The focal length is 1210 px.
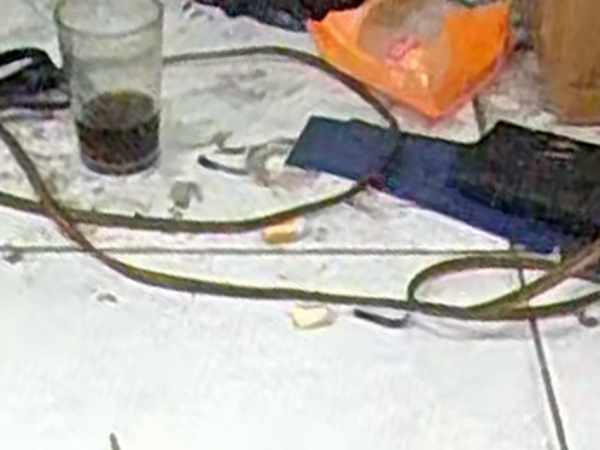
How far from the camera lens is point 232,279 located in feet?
2.274

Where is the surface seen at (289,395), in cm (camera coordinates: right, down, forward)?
(-0.5, 8.4, 60.9)

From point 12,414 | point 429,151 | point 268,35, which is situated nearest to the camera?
point 12,414

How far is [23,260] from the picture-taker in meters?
0.685

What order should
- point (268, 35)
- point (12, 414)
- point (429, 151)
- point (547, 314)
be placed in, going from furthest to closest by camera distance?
point (268, 35) > point (429, 151) > point (547, 314) > point (12, 414)

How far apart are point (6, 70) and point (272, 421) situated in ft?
1.165

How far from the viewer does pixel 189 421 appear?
58.9cm

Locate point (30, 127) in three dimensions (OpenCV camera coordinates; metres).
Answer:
(-0.178, -0.064, 0.794)

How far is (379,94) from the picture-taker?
815mm

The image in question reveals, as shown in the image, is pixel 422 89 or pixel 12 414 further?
pixel 422 89

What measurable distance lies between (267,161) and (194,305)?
0.151 m

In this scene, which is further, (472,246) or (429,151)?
(429,151)

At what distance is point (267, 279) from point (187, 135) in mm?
145

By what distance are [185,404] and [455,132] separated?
306 mm

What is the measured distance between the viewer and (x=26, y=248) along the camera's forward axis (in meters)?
0.694

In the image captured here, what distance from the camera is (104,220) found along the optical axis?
2.374 ft

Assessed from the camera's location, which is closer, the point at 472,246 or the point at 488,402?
the point at 488,402

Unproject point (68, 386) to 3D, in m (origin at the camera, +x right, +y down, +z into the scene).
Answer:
(-0.115, 0.080, 0.609)

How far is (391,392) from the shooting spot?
2.034ft

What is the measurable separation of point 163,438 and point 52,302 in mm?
124

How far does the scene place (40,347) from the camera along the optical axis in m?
0.635

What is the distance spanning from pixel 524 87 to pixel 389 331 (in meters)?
0.274

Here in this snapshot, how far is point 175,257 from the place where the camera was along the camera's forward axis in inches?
27.66
